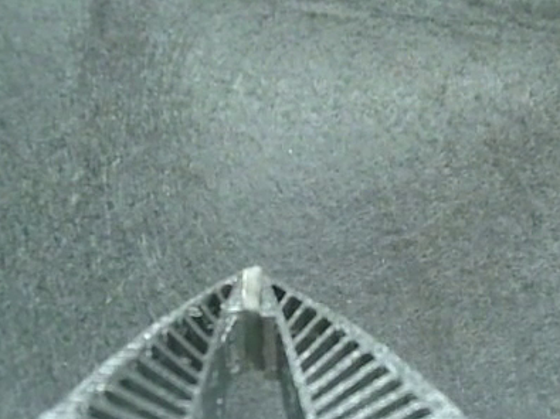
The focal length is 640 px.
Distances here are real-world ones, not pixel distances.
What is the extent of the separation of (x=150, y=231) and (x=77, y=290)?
0.02 metres

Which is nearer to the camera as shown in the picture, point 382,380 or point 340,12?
point 382,380

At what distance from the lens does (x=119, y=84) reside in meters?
0.17

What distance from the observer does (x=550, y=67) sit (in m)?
0.17

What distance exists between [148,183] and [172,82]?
0.091 feet

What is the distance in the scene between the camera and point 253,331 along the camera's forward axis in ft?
0.39

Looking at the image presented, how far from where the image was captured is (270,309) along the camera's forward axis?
0.12 m

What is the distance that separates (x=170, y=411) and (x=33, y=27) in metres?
0.12

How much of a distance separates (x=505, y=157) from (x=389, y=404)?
3.50 inches

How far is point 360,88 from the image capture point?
166mm

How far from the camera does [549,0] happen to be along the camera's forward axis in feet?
0.56

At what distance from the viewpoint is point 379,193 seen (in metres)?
0.16

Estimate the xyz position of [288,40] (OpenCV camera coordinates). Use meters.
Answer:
(0.002, -0.045, 0.170)

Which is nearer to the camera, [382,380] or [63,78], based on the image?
[382,380]

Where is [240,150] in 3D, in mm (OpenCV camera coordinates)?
(-10, -15, 163)

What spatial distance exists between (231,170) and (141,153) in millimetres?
23

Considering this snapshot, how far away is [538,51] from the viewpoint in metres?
0.17

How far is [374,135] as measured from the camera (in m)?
0.16

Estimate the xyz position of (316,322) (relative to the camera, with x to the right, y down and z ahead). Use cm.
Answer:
(0.6, 2.0, 11.2)

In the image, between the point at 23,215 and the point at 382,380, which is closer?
the point at 382,380

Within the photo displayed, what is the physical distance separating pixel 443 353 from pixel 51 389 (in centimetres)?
9.0
